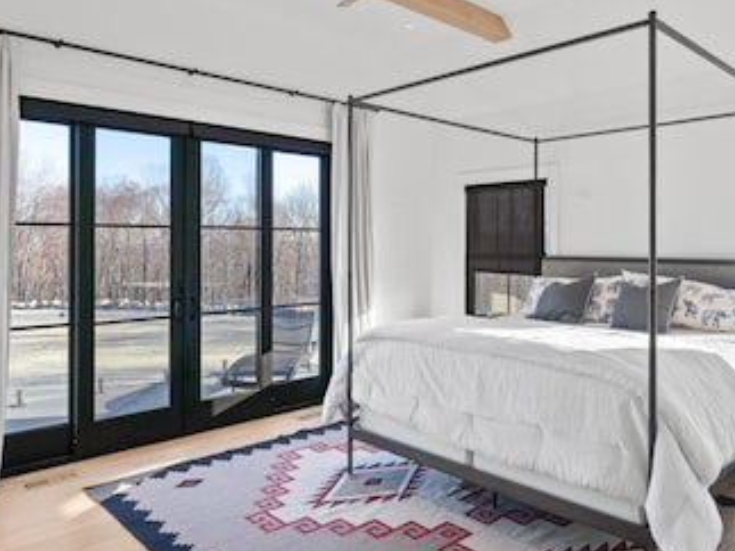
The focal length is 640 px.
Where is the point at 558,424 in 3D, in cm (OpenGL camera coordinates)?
(79, -61, -268)

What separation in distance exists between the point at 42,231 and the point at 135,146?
2.60 ft

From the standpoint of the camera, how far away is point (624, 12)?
13.0 feet

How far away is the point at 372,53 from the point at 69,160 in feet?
7.78

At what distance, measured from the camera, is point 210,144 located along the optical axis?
14.9ft

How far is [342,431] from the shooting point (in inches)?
178

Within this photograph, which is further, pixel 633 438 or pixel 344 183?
pixel 344 183

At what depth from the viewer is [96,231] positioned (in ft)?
13.1

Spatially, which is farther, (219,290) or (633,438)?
(219,290)

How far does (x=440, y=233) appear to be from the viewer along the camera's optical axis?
242 inches

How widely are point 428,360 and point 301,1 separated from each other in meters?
2.44

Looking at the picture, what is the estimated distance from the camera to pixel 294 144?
4.99 metres

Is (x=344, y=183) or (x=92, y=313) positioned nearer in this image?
(x=92, y=313)

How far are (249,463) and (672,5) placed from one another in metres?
3.79

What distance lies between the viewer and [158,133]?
4.22 metres

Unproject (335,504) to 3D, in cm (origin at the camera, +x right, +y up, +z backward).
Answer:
(-16, -116, -333)

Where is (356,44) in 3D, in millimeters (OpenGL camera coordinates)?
(-87, 1763, -4774)

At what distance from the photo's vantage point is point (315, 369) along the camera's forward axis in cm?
534

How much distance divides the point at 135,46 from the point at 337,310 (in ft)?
8.17

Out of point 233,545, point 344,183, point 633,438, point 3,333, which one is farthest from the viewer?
point 344,183

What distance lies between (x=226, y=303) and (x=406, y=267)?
6.24 feet

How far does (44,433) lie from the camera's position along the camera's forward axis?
3.87m

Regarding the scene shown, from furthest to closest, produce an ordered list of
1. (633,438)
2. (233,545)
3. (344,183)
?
(344,183), (233,545), (633,438)
